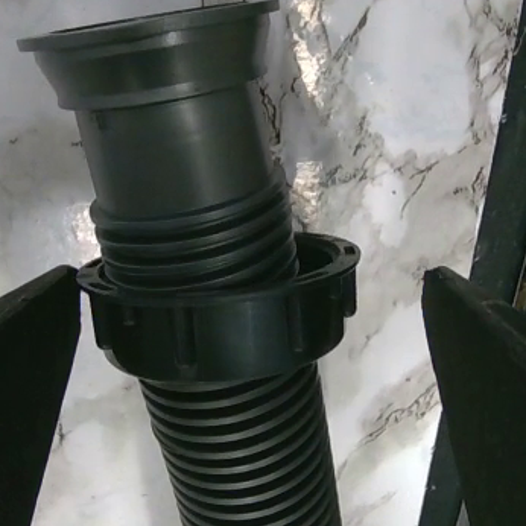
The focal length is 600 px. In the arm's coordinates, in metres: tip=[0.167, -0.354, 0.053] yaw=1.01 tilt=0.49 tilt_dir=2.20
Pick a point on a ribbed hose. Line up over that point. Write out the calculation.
Ribbed hose: pixel (245, 443)
Spot straight below the gripper: (252, 281)
Error right in the picture ≈ -0.006 m
Error up in the picture ≈ -0.028 m
Picture right, in the arm's axes = (cos(yaw), sin(yaw)) = (cos(1.01), sin(1.01)) = (0.532, 0.847)
Picture up, in the arm's axes = (-sin(yaw), cos(yaw)) = (-0.847, 0.532)
Move = error right × picture right + error up × picture up = -0.006 × (0.532, 0.847) + (-0.028) × (-0.847, 0.532) = (0.021, -0.020) m
Goal = tip + move = (0.167, -0.354) + (0.021, -0.020) = (0.188, -0.374) m
Distance to move = √(0.021² + (-0.020)²) = 0.029 m
Lined up to begin with (within 0.02 m)? 0.029 ≥ 0.02, so no
